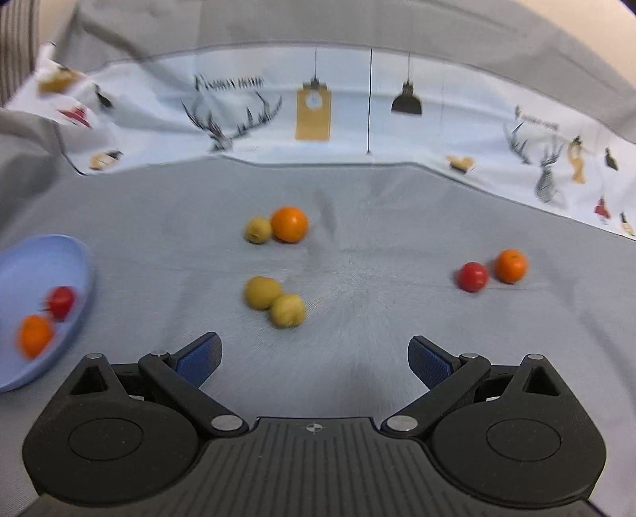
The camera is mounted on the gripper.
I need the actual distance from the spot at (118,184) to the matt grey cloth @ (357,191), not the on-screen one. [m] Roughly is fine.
That's roughly 0.34 metres.

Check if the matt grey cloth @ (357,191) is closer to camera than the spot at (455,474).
no

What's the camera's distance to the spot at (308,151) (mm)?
Depth: 432 millimetres.

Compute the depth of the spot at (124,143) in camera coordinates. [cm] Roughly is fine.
About 45 centimetres.

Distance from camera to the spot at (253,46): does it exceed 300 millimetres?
yes

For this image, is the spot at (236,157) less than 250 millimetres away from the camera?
no

